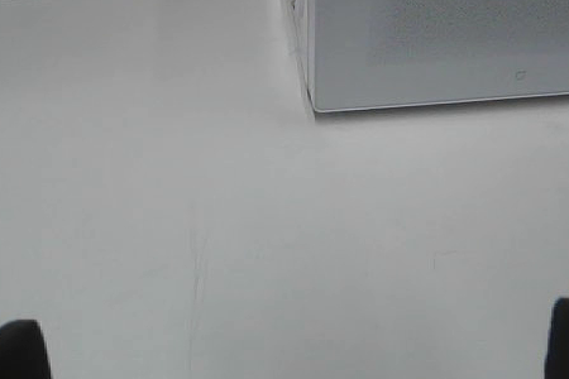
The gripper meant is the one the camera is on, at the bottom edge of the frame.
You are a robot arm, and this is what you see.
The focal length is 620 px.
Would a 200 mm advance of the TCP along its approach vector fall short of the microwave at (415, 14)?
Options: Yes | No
Yes
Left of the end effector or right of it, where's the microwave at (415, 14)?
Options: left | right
right
